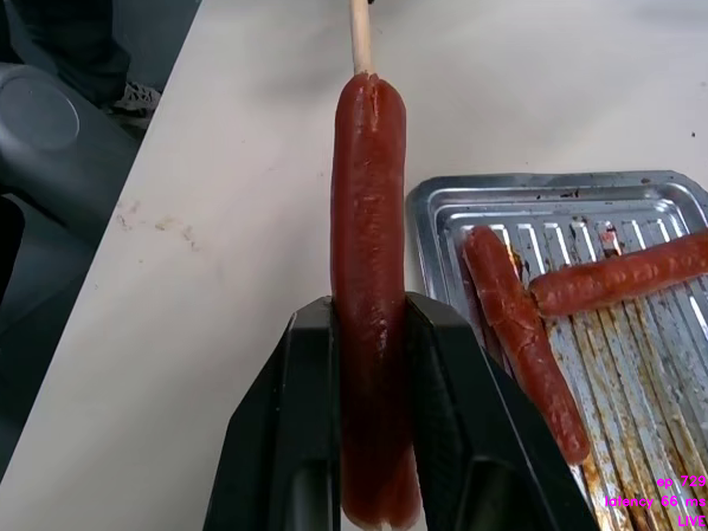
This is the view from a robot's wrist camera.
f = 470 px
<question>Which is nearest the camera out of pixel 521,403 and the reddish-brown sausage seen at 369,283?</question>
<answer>pixel 521,403</answer>
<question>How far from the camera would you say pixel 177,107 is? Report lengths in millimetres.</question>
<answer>~210 mm</answer>
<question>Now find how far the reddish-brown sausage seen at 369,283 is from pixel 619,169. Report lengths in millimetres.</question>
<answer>~197 mm</answer>
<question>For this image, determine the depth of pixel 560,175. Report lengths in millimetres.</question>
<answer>~216 mm</answer>
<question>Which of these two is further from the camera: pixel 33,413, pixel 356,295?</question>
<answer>pixel 33,413</answer>
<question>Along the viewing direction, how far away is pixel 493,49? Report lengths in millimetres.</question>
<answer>~258 mm</answer>
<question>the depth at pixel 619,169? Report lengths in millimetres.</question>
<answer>~230 mm</answer>
